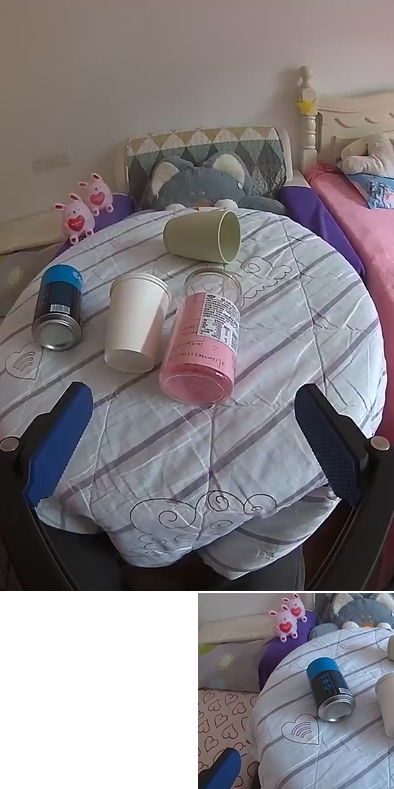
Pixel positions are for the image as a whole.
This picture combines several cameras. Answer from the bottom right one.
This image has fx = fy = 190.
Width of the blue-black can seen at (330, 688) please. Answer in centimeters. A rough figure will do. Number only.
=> 6
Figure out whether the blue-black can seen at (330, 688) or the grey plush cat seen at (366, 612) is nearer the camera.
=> blue-black can
